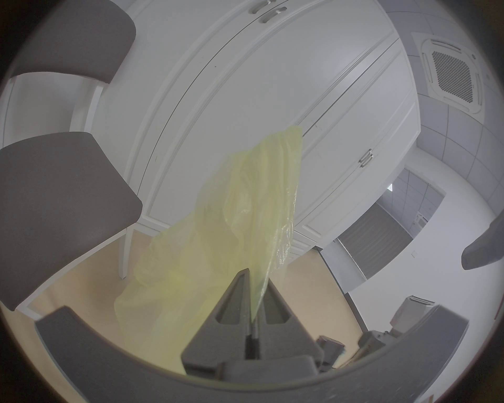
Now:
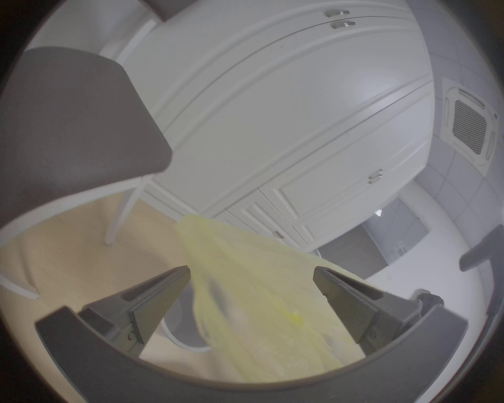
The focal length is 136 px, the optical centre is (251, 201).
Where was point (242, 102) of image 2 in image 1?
[198, 132]
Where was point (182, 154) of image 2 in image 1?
[165, 190]
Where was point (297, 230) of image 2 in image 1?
[298, 231]
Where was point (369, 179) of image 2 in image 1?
[360, 162]
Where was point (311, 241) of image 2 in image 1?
[318, 237]
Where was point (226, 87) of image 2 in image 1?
[180, 123]
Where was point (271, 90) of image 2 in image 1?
[220, 111]
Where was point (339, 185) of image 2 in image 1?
[328, 178]
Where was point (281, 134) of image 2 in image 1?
[245, 149]
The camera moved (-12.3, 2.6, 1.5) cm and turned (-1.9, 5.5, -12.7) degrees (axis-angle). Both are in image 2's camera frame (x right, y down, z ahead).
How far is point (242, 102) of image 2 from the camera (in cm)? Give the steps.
Same point in image 1: (198, 132)
Lens distortion: too large to triangulate
Depth by eye: about 34.9 cm
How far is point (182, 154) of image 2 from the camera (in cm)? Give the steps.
Same point in image 1: (165, 190)
Lens distortion: too large to triangulate
Depth by eye: about 42.9 cm
